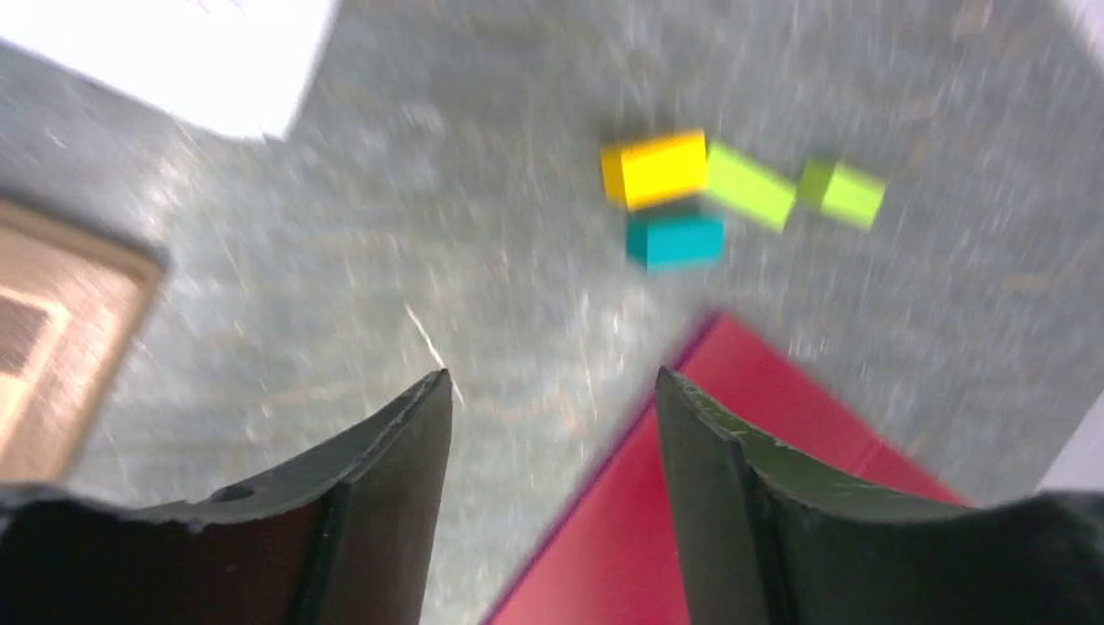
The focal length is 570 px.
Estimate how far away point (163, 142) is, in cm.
22.9
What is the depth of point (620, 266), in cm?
33.1
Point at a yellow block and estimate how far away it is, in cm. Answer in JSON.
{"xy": [654, 169], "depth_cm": 29.0}
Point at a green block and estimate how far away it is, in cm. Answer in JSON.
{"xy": [745, 188], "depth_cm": 33.2}
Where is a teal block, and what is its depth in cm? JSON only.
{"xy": [672, 241], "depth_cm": 31.0}
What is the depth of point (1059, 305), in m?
0.529
